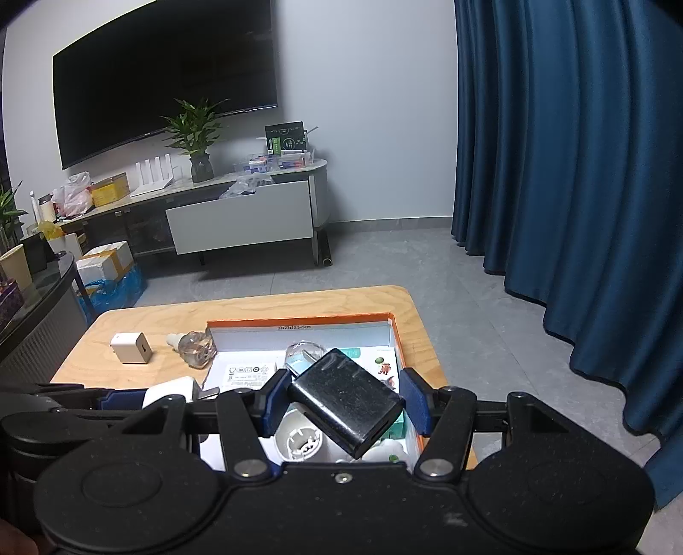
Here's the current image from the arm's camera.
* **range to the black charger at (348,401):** 11 centimetres
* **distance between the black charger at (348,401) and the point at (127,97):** 180 centimetres
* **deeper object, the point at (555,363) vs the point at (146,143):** The point at (146,143)
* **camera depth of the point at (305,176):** 122 centimetres
